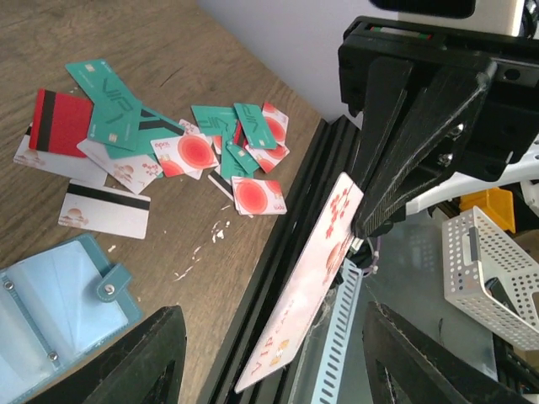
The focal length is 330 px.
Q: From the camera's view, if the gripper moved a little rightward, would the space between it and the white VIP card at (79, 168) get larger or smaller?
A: Larger.
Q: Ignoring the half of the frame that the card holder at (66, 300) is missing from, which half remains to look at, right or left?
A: Left.
